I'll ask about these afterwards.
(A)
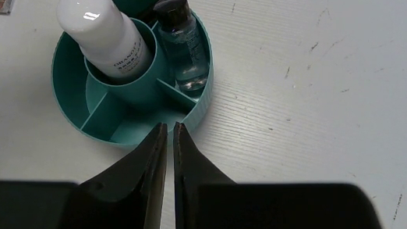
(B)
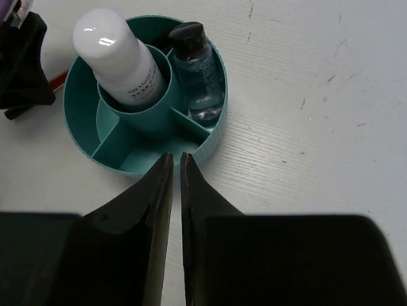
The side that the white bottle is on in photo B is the left.
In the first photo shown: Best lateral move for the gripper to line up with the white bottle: left.
